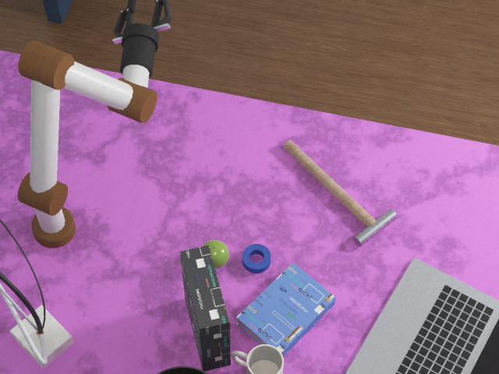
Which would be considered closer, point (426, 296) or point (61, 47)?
point (426, 296)

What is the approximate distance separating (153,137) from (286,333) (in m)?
0.588

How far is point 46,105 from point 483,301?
974 millimetres

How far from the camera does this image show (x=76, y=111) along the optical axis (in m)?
2.303

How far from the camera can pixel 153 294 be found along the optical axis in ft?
6.719

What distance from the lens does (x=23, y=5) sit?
3.314 metres

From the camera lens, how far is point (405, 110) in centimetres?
308.7

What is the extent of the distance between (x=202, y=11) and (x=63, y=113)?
1.125 metres

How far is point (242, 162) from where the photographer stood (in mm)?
2229

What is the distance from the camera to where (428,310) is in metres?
2.021

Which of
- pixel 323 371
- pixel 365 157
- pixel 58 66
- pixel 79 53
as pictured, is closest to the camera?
pixel 58 66

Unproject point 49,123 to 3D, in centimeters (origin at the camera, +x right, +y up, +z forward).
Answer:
(-38.1, 12.1, 185.7)

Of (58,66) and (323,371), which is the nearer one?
(58,66)

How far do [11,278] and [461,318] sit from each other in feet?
3.105

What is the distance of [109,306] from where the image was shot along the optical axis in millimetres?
2033

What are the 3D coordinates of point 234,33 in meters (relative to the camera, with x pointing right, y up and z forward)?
(-0.051, 0.511, 3.252)

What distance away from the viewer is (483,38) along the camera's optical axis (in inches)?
127.93
